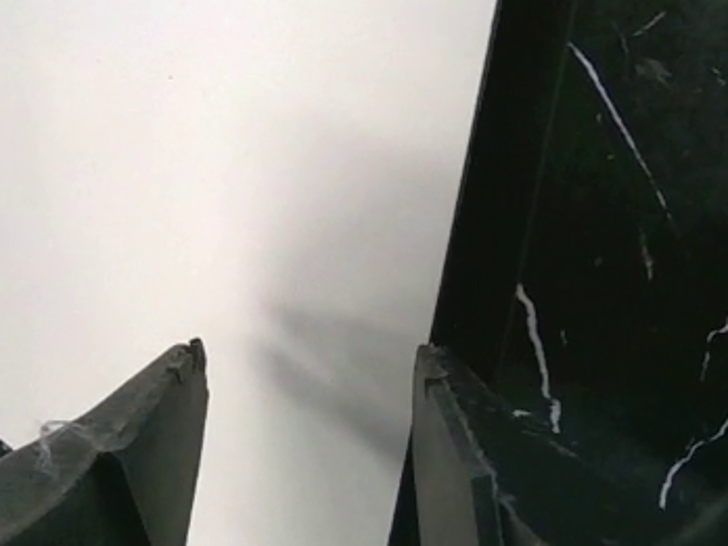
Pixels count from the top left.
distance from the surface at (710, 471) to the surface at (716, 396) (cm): 1.5
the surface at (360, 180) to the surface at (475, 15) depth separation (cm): 2.2
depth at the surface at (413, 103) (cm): 15.8
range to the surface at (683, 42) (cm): 14.2
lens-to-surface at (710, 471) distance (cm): 16.1
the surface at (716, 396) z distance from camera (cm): 15.6
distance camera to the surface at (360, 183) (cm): 16.9
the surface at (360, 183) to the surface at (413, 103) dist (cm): 1.9
